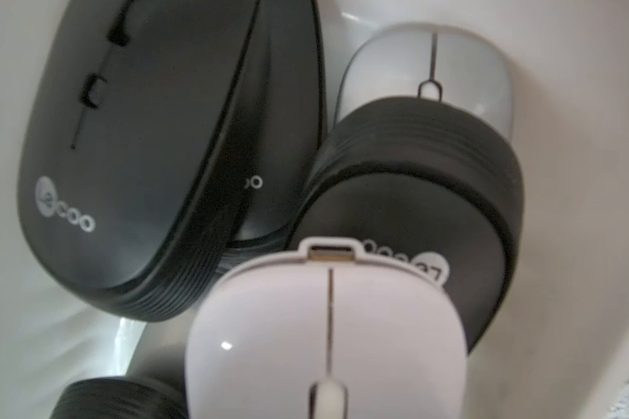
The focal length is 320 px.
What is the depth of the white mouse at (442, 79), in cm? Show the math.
Actual size: about 5.0 cm
Edges: (346, 69), (511, 87)
Size in the image = sqrt((511 - 346)^2 + (87 - 69)^2) = 166 px
Distance from the camera = focal length * actual size / size in the image = 320 * 5.0 / 166 = 9.6 cm
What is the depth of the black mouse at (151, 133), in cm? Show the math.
Actual size: about 5.3 cm
Edges: (31, 112), (251, 152)
Size in the image = sqrt((251 - 31)^2 + (152 - 112)^2) = 224 px
Distance from the camera = focal length * actual size / size in the image = 320 * 5.3 / 224 = 7.6 cm
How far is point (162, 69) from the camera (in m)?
0.070
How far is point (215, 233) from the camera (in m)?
0.085
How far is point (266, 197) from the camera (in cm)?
9.8
